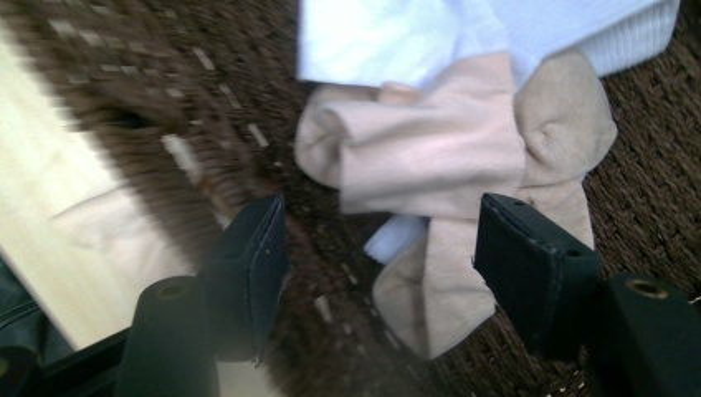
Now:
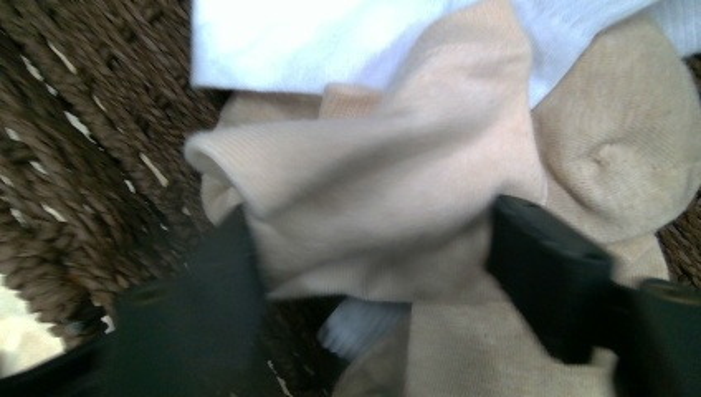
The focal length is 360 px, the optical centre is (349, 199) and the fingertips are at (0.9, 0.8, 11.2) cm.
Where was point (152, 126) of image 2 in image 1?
[262, 105]
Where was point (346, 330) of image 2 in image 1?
[385, 243]
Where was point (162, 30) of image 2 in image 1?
[274, 44]
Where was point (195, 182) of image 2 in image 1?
[290, 142]
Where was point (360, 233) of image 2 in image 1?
[401, 168]
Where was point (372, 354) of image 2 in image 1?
[402, 258]
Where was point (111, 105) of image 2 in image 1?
[235, 90]
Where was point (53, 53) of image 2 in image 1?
[200, 56]
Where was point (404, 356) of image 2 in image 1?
[423, 257]
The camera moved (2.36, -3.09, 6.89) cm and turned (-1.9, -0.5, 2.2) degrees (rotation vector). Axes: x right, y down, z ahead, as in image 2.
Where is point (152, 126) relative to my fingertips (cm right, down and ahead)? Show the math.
Same point in image 1: (262, 105)
Lens distortion: small
Without the rotation = (262, 105) rotated by (1.9, 0.5, -2.2) degrees = (261, 96)
Shift in x = 261 - 152 = 109 px
Pixels from centre = 261 - 349 = -88 px
Depth = (focal length · move right - pixels from centre · move ahead) / shift = (360 · 2.36 - (-88) · 6.89) / 109 = (849.6 - (-606.32)) / 109 = 1455.92 / 109 = 13.4 cm
Right of the camera = (x - centre x) · depth / focal length = (152 - 349) · 13.4 / 360 = -7.3 cm
Down from the camera = (y - centre y) · depth / focal length = (126 - 199) · 13.4 / 360 = -2.7 cm
From the fingertips = (right, down, depth) - fingertips = (-7.3, -2.7, 13.4) - (0.9, 0.8, 11.2) = (-8.2, -3.5, 2.2) cm
If I closed now, would that point be between the fingertips? no
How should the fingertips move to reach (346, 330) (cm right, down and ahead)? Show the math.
Same point in image 1: (385, 243)
Lens distortion: small
Without the rotation = (385, 243) rotated by (1.9, 0.5, -2.2) degrees = (389, 229)
Shift in y = 229 - 330 = -101 px
Pixels from centre = 229 - 199 = 30 px
Depth = (focal length · move down - pixels from centre · move ahead) / shift = (360 · (-3.09) - 30 · 6.89) / (-101) = (-1112.4 - 206.7) / (-101) = -1319.1 / (-101) = 13.1 cm
Right of the camera = (x - centre x) · depth / focal length = (346 - 349) · 13.1 / 360 = -0.1 cm
Down from the camera = (y - centre y) · depth / focal length = (330 - 199) · 13.1 / 360 = 4.8 cm
From the fingertips = (right, down, depth) - fingertips = (-0.1, 4.8, 13.1) - (0.9, 0.8, 11.2) = (-1.0, 4.0, 1.9) cm
If I closed now, would that point be between the fingertips? no
